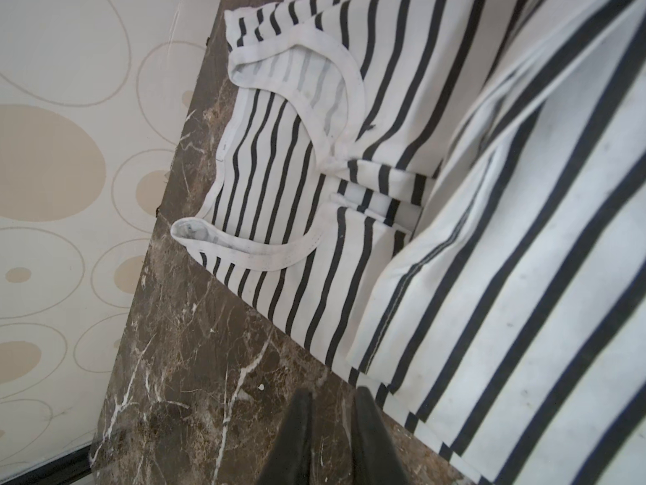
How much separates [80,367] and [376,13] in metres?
0.518

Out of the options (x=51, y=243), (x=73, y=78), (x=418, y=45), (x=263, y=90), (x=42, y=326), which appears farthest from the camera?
(x=42, y=326)

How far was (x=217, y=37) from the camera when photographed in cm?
26.7

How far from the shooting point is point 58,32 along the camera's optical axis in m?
0.242

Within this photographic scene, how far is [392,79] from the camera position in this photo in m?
0.159

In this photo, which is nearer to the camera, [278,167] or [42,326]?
[278,167]

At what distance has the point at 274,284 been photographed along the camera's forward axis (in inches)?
8.16

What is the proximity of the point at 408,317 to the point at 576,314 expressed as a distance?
6.7 cm

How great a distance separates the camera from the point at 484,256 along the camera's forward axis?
12.1cm

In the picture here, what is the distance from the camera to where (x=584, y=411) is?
10.5 centimetres

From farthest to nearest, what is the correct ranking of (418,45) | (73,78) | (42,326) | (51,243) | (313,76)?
(42,326) → (51,243) → (73,78) → (313,76) → (418,45)

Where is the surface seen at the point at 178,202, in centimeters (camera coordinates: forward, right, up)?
(29.9, -15.0, 3.9)

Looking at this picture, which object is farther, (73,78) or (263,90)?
(73,78)

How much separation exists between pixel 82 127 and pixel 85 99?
2.5 centimetres

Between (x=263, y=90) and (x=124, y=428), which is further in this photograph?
(x=124, y=428)

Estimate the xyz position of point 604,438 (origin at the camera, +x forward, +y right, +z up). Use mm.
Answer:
(102, 105, -69)

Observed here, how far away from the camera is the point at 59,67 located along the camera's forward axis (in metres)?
0.251

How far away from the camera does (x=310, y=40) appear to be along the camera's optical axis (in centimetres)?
19.1

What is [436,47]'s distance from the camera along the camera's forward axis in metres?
0.145

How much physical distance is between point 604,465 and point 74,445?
2.117 ft

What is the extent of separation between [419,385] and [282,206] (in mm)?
139

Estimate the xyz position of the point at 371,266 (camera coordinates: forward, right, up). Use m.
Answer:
(0.160, 0.028, -0.013)
